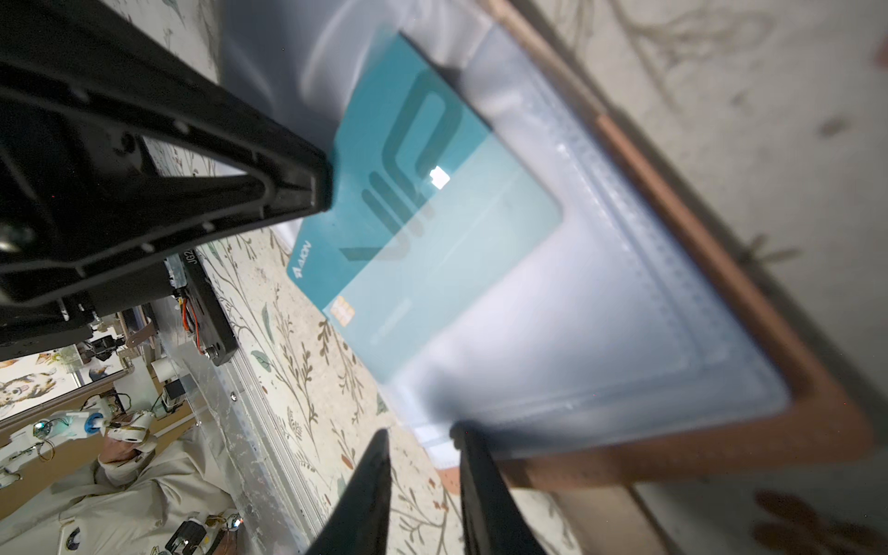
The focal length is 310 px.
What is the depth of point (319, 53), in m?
0.09
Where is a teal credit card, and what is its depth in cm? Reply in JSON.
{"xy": [439, 214], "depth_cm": 7.2}
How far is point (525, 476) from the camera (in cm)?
8.5
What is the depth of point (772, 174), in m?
0.04
